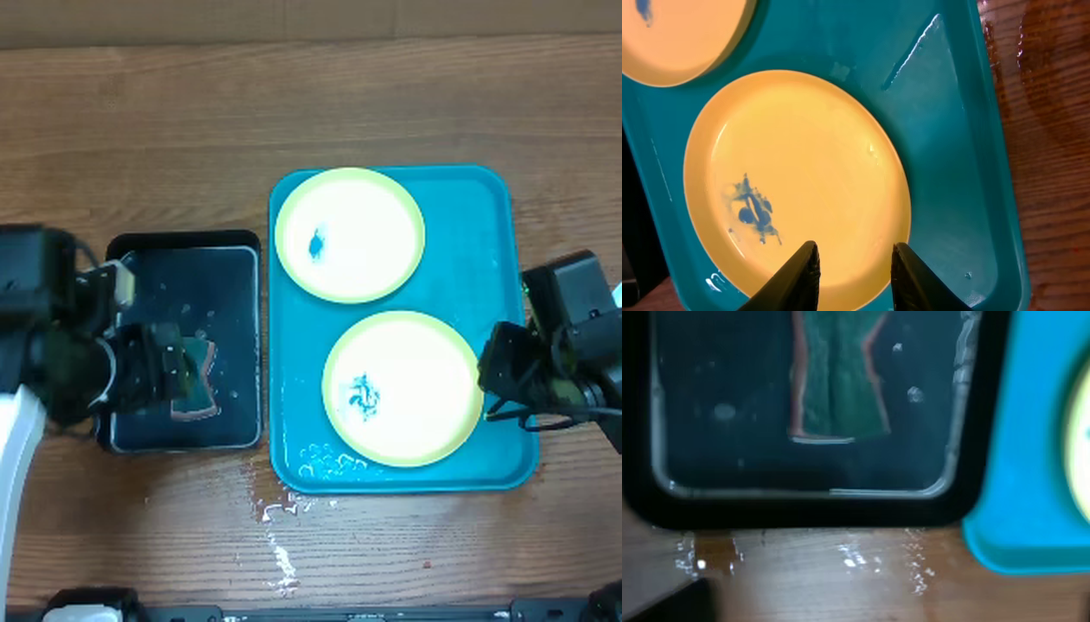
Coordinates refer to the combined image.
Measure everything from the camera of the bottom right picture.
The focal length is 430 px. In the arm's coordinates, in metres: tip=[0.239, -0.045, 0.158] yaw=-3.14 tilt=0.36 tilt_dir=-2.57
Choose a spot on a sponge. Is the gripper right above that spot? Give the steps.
Sponge: at (837, 346)
Going straight down, the gripper lands at: (817, 438)
Error right in the picture ≈ 0.013 m
Error up in the picture ≈ 0.052 m
Picture right, in the arm's axes = (cos(yaw), sin(yaw)) = (cos(-3.14), sin(-3.14)) = (-1.000, -0.002)
Picture up, in the arm's axes = (-sin(yaw), cos(yaw)) = (0.002, -1.000)
Move = error right × picture right + error up × picture up = 0.013 × (-1.000, -0.002) + 0.052 × (0.002, -1.000) = (-0.013, -0.052) m
Target = tip + move = (0.239, -0.045) + (-0.013, -0.052) = (0.226, -0.097) m
Length of the move = √((-0.013)² + (-0.052)²) = 0.054 m
Lined up (within 0.02 m)? 0.054 ≥ 0.02, so no
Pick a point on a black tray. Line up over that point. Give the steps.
Black tray: at (634, 411)
Going straight down, the gripper lands at: (817, 438)
Error right in the picture ≈ -0.090 m
Error up in the picture ≈ 0.020 m
Picture right, in the arm's axes = (cos(yaw), sin(yaw)) = (cos(-3.14), sin(-3.14)) = (-1.000, -0.002)
Picture up, in the arm's axes = (-sin(yaw), cos(yaw)) = (0.002, -1.000)
Move = error right × picture right + error up × picture up = -0.090 × (-1.000, -0.002) + 0.020 × (0.002, -1.000) = (0.090, -0.020) m
Target = tip + move = (0.239, -0.045) + (0.090, -0.020) = (0.329, -0.065) m
Length of the move = √(0.090² + (-0.020)²) = 0.092 m
Lined up before the move (within 0.02 m)? 0.092 ≥ 0.02, so no
